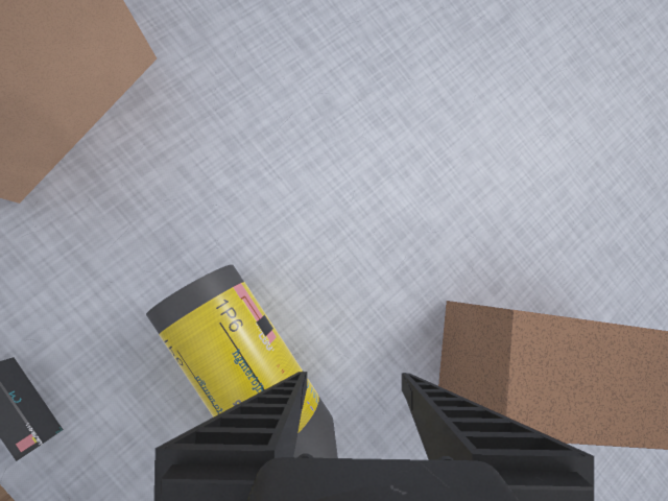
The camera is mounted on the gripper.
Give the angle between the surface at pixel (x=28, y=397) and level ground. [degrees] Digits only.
90
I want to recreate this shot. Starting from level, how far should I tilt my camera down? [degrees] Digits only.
79
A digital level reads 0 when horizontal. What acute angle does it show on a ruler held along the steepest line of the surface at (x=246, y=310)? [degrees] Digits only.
54
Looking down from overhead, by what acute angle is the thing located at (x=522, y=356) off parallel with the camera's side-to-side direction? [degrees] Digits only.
8
